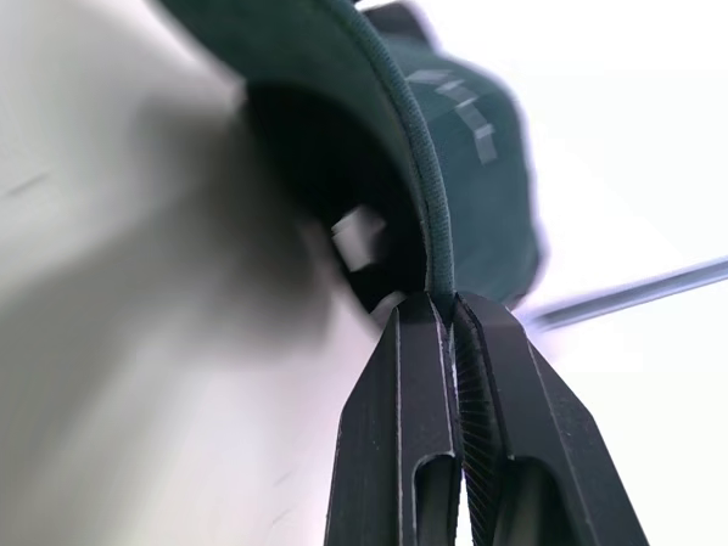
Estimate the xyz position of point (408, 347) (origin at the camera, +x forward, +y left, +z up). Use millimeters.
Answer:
(74, -7, -11)

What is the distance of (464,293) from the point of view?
91 mm

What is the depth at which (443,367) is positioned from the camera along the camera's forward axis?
0.069 metres

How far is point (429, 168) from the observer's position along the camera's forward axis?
8.9cm

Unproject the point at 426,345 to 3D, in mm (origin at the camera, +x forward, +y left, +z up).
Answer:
(73, -9, -11)

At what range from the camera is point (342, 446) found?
0.063 m

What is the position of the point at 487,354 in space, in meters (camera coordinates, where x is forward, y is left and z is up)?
(0.070, -0.018, -0.012)

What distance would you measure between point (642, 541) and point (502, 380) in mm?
24

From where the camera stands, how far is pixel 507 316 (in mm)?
80

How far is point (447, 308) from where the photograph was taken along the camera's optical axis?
91 mm

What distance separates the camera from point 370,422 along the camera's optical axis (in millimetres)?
64

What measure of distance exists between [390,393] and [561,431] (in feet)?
0.074

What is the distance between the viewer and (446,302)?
9.2 cm

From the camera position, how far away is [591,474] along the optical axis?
5.7cm
